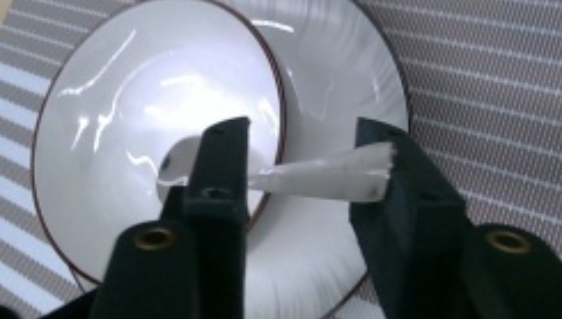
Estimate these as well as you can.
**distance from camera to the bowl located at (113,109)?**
approximately 21.8 cm

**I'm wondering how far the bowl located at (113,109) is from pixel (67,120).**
approximately 2.0 cm

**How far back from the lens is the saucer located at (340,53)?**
approximately 23.3 cm

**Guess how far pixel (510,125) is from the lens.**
approximately 21.5 cm

